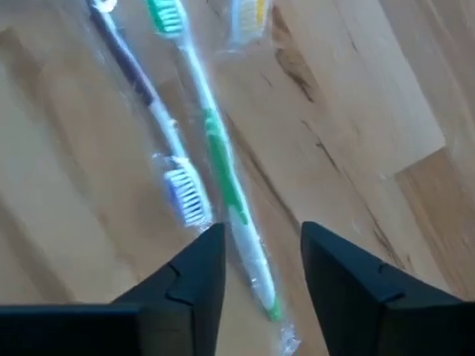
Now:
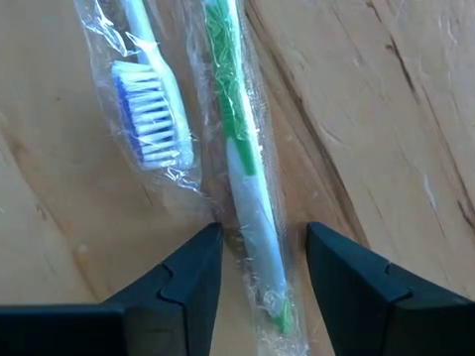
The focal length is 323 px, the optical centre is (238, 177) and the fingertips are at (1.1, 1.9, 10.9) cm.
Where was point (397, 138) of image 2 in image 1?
[329, 194]
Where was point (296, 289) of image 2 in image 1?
[280, 293]
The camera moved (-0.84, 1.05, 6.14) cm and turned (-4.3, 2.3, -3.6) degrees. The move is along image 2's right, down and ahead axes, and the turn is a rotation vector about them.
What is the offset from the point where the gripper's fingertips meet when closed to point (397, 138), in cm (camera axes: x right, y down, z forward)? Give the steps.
Same point in image 1: (329, 194)
Lens distortion: small
Corrected for the turn = (329, 194) rotated by (4.3, -2.3, 3.6) degrees = (315, 175)
Parallax in x = 315 - 397 = -82 px
Pixels from centre = 315 - 238 = 77 px
Depth = (focal length × move right - pixels from centre × move ahead) / parallax = (323 × (-0.84) - 77 × 6.14) / (-82) = (-271.32 - 472.78) / (-82) = -744.1 / (-82) = 9.1 cm
Right of the camera = (x - centre x) × depth / focal length = (397 - 238) × 9.1 / 323 = 4.5 cm
Down from the camera = (y - centre y) × depth / focal length = (138 - 177) × 9.1 / 323 = -1.1 cm
Offset = (right, down, depth) - fingertips = (4.5, -1.1, 9.1) - (1.1, 1.9, 10.9) = (3.4, -3.0, -1.8) cm
Between the fingers? no
